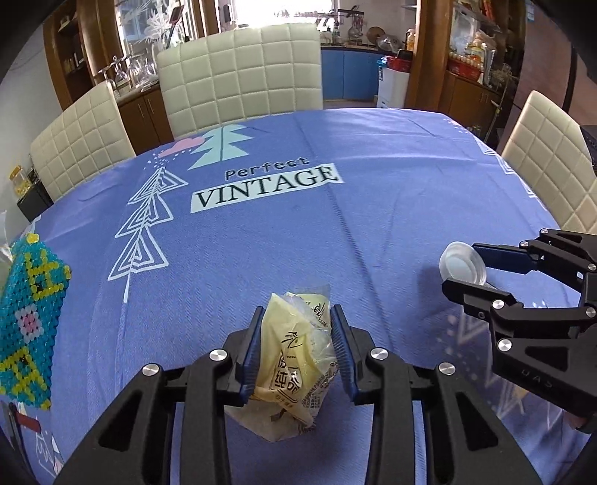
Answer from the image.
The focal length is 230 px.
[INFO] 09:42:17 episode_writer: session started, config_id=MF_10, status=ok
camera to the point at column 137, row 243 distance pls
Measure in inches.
8.1
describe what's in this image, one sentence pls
Black robot grippers work over a table with a blue printed cloth, one around a crumpled wrapper and another by a small round translucent item, with cream chairs and a kitchen area behind.
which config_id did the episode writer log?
The logged config_id is MF_10.
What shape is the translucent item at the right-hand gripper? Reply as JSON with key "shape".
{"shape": "round"}
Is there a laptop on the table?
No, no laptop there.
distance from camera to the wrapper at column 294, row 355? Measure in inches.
3.8
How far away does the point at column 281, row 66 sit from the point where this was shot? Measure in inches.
15.7
